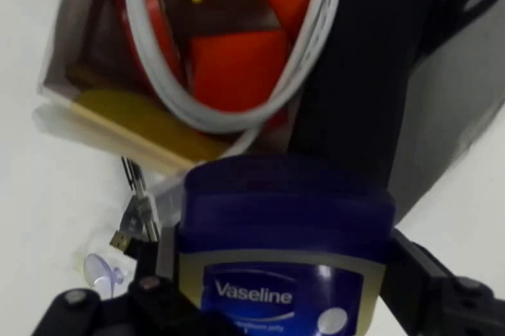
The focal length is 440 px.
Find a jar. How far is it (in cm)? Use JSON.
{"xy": [289, 248], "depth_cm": 14.1}
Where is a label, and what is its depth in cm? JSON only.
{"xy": [279, 302], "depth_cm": 14.4}
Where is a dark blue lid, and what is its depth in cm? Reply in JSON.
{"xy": [285, 211], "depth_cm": 14.0}
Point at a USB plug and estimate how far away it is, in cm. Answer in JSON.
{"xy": [119, 241], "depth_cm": 32.1}
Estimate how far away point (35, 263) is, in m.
0.34
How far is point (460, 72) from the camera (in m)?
0.22
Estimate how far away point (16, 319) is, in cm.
36.5
